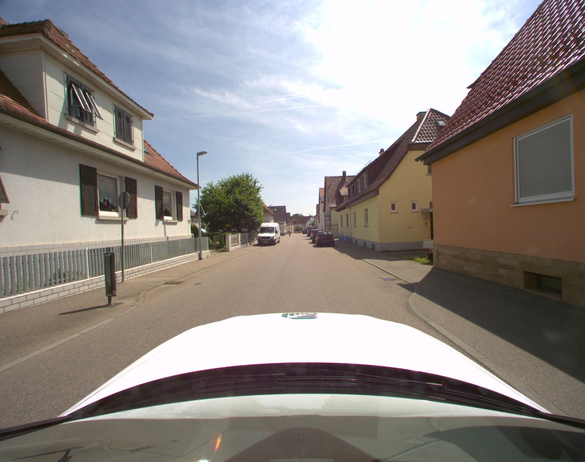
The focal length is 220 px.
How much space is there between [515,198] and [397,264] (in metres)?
4.43

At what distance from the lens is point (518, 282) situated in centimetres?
466

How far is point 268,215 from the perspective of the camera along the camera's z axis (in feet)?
161

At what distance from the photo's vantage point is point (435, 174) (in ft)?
24.6

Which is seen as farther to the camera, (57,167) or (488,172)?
(57,167)

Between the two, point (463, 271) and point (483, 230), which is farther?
point (463, 271)

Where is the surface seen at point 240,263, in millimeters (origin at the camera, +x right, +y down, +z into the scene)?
(-2873, 1693, 11129)

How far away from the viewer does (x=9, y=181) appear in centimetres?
549

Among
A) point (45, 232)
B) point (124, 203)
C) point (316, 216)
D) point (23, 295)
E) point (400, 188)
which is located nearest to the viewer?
point (23, 295)

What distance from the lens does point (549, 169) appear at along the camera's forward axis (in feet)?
13.3

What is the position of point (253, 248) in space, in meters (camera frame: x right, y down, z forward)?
(-4.19, 1.74, 21.06)

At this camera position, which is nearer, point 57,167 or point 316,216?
point 57,167

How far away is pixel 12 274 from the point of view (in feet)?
15.7

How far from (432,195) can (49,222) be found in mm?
11984

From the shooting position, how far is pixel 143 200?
33.0 feet

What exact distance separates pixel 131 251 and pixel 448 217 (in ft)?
35.9

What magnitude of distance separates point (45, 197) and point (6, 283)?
2.39m

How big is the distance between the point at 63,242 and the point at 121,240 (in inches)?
79.9

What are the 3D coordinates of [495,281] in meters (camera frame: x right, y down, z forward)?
(4.72, 1.22, 5.20)

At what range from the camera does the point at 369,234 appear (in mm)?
15479

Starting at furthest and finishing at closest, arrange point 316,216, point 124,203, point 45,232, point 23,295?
point 316,216, point 124,203, point 45,232, point 23,295

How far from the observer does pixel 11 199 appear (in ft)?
17.7

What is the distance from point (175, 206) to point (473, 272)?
1373 cm
